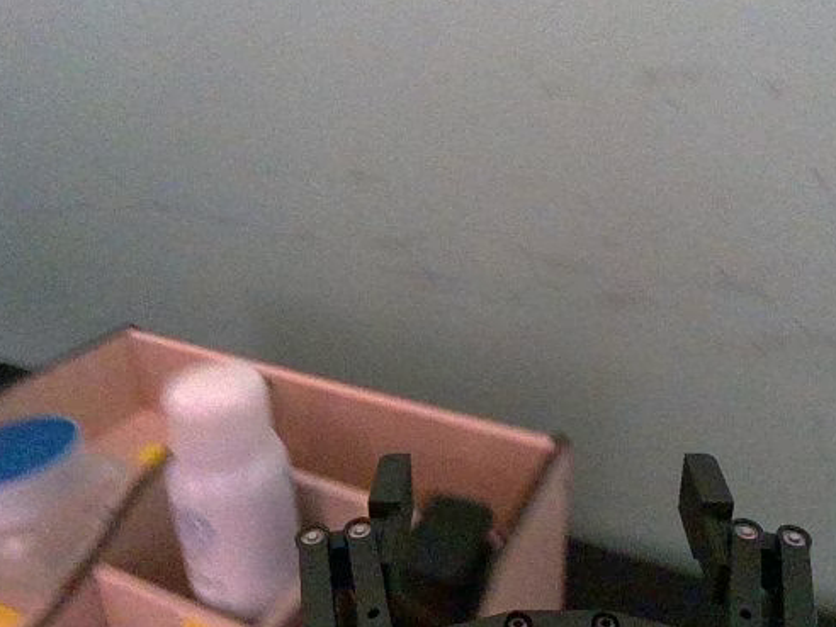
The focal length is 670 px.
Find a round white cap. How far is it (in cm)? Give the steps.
Location: (216, 403)
Edges: (210, 364), (223, 459)
Span in pixels = √((223 - 210)² + (459 - 364)²) = 96 px
Actual span ≈ 3.5 cm
Depth = focal length · actual span / span in pixels = 670 · 3.5 / 96 = 24.4 cm
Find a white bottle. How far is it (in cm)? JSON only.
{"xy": [226, 480], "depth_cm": 24.2}
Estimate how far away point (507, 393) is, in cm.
42.1
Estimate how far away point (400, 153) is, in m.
0.39
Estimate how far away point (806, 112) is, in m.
0.30
